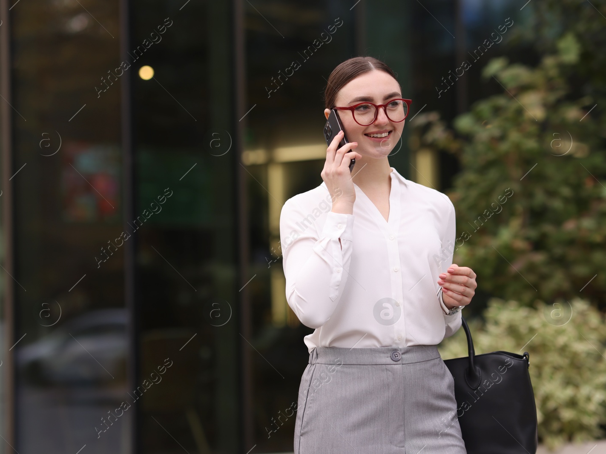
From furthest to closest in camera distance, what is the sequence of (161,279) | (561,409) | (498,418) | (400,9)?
(400,9)
(161,279)
(561,409)
(498,418)

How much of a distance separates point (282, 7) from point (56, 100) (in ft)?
6.64

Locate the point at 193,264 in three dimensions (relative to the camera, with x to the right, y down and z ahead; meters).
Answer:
(-0.87, 0.30, 5.03)

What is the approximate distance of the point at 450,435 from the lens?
5.79 feet

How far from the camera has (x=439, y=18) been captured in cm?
671

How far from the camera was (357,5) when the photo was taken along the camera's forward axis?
588 cm

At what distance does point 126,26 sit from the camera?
15.8 feet

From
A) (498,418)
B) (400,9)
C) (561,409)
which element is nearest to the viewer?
(498,418)

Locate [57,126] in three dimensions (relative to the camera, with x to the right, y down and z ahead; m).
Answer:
(-1.84, -0.76, 4.74)

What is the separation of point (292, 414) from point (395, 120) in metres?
4.03

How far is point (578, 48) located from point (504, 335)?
260 centimetres

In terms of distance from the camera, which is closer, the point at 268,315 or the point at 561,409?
the point at 561,409

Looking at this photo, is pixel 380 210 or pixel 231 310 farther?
pixel 231 310

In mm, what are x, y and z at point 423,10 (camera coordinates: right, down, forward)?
(1250, -2240, 6536)

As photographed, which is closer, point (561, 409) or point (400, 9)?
point (561, 409)

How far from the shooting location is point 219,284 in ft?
16.8

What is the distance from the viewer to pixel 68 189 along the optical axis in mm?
4776

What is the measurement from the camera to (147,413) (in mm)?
4850

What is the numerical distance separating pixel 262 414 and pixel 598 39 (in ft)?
13.9

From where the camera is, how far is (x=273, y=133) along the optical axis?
5379 millimetres

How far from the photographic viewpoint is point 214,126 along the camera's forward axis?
16.8 feet

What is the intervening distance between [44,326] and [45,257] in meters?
0.51

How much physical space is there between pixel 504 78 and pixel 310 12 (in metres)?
1.74
